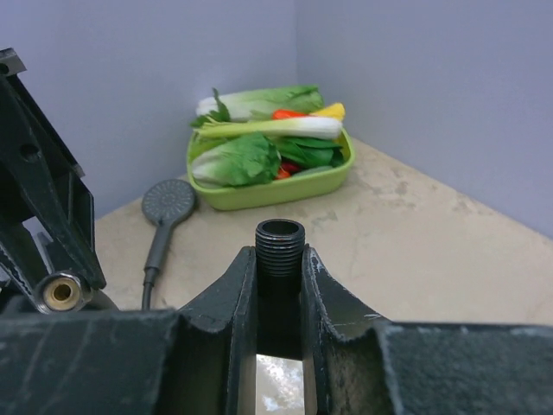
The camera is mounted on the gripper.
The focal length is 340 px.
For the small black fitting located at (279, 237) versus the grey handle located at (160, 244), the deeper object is the grey handle.
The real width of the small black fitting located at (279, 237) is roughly 17 millimeters.
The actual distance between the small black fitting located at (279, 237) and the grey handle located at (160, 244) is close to 577 millimeters.
